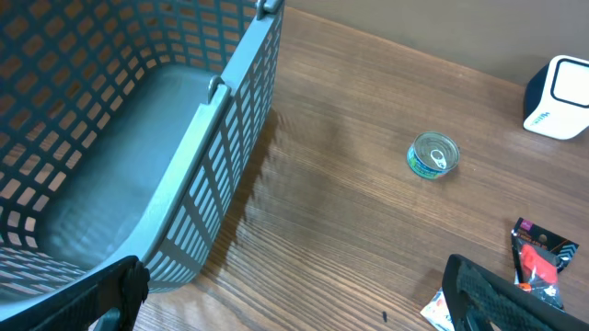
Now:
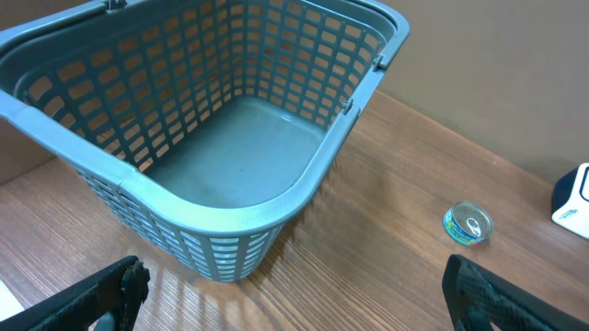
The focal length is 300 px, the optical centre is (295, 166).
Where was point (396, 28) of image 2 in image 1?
out of view
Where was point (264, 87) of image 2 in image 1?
[179, 51]
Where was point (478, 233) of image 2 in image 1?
[443, 166]
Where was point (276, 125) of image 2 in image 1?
[205, 92]
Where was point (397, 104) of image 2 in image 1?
[344, 30]
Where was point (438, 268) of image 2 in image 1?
[405, 213]
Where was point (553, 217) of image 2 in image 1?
[525, 124]
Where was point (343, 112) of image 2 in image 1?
[208, 99]
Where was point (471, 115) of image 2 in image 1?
[428, 25]
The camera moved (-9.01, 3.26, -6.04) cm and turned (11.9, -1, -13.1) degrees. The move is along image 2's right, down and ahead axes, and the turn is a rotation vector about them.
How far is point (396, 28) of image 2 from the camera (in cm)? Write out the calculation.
Same point in image 1: out of view, so can't triangulate
Depth by eye ≈ 40.5 cm
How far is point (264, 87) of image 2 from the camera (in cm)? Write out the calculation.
Same point in image 1: (179, 51)
Lens distortion: small
Without the rotation = (179, 51) rotated by (-11.9, 1, 13.1) degrees = (212, 97)
Shift in x = 212 − 264 = -52 px
Pixels from centre = 212 − 295 = -83 px
Depth = (focal length × move right − pixels from centre × move ahead) / shift = (300 × (-9.01) − (-83) × (-6.04)) / (-52) = (-2703 − 501.32) / (-52) = -3204.32 / (-52) = 61.6 cm
